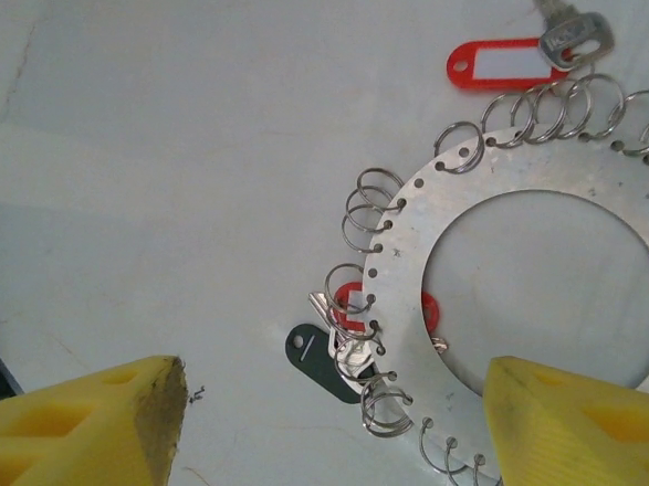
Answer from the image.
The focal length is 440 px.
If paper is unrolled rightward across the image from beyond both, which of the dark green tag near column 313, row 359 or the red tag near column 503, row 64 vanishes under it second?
The red tag

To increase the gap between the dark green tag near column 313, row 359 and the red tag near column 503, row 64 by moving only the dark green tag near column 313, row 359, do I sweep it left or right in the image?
Left

